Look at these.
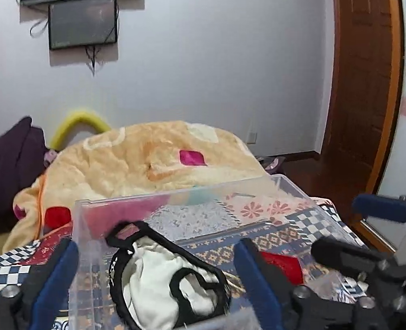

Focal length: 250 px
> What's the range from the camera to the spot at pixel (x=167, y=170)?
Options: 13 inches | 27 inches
27 inches
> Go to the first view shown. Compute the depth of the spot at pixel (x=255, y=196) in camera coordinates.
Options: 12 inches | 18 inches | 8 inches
12 inches
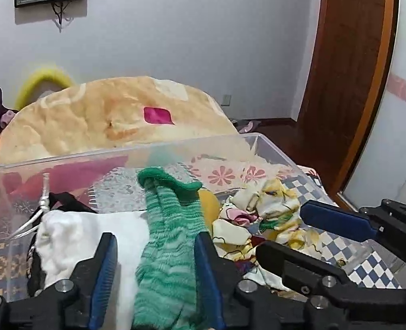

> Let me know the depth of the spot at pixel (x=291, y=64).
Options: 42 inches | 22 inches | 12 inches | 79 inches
79 inches
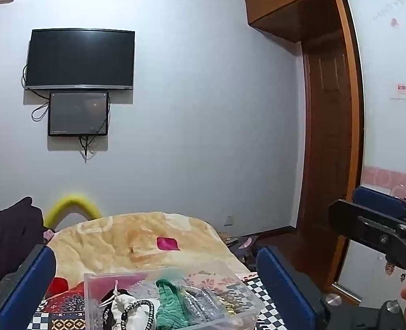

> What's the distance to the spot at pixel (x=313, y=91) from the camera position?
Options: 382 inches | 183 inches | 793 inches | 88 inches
88 inches
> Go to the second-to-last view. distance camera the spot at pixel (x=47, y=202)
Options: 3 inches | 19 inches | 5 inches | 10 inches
5 inches
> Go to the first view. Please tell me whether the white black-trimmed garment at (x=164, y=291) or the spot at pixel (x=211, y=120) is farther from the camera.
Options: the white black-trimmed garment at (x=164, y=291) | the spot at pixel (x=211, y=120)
the spot at pixel (x=211, y=120)
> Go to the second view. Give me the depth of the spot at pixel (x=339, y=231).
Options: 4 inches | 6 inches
6 inches
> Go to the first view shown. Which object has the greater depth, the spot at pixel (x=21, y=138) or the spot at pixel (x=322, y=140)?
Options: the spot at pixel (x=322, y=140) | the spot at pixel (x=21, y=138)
the spot at pixel (x=322, y=140)
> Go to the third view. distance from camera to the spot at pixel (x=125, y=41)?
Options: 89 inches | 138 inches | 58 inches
58 inches
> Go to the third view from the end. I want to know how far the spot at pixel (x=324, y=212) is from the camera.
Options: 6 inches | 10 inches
10 inches
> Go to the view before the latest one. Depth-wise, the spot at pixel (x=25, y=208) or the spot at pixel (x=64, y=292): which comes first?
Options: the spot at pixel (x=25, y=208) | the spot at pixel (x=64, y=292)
the spot at pixel (x=64, y=292)
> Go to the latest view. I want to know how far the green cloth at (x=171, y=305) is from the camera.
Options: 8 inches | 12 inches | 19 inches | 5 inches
12 inches
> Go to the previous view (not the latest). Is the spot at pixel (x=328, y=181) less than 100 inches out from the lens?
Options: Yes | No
Yes
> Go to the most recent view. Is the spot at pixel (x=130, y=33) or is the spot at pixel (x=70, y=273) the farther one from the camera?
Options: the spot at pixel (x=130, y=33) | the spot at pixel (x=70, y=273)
the spot at pixel (x=130, y=33)
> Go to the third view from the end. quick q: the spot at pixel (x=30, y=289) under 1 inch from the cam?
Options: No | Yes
No
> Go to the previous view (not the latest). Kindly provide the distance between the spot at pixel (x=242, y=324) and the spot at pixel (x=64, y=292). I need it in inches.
2 inches
